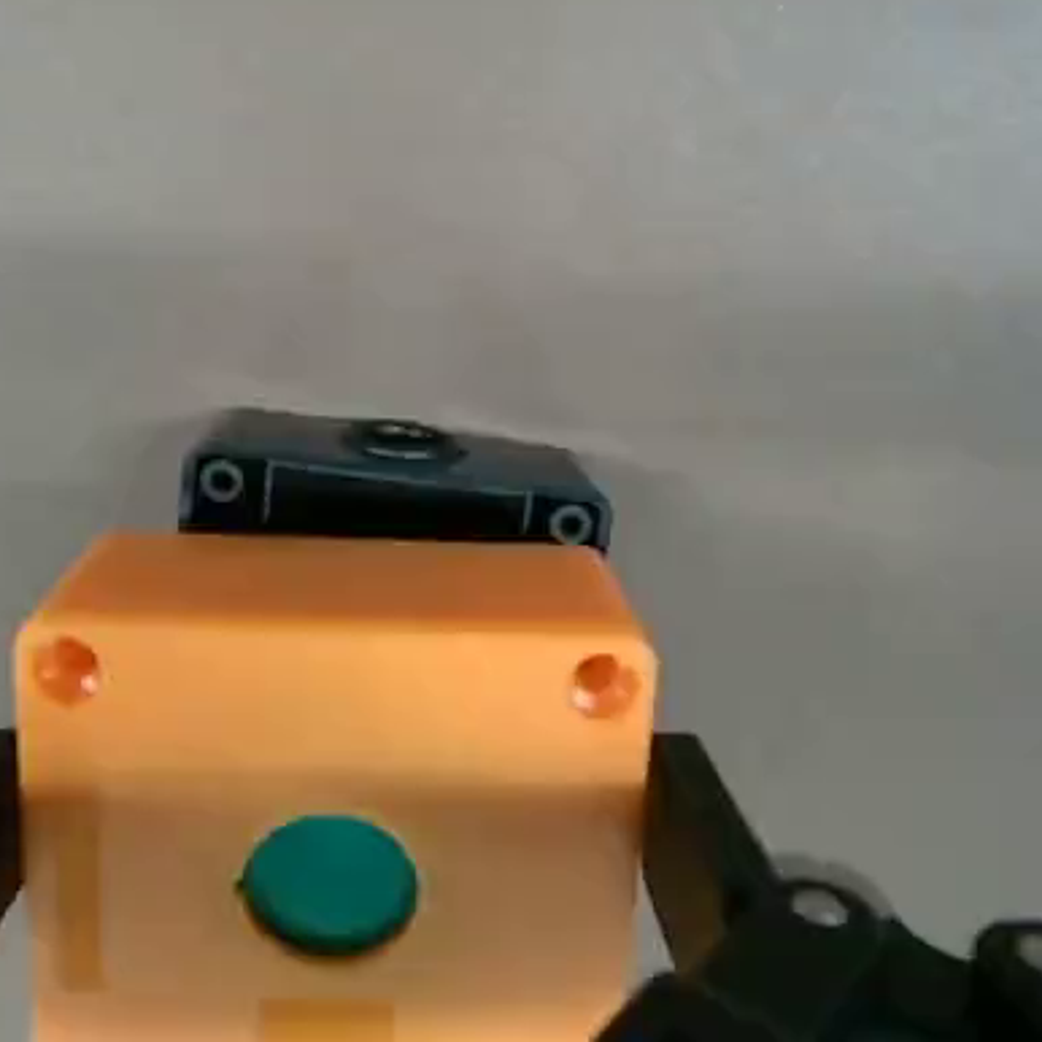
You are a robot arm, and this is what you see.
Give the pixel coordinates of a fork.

Can't see any fork

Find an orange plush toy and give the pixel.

Not in view

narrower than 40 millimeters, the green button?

Yes

